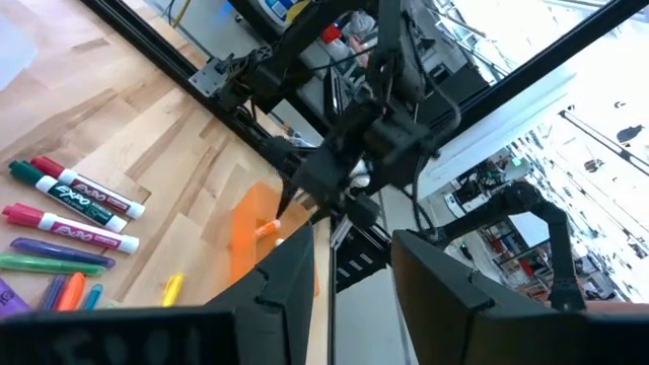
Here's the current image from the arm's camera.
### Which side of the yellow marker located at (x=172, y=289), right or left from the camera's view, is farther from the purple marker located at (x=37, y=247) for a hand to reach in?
right

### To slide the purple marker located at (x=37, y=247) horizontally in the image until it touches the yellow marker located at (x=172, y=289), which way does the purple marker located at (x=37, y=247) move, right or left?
right

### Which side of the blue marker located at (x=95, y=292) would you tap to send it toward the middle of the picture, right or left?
left

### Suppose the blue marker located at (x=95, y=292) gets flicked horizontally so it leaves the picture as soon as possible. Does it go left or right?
left

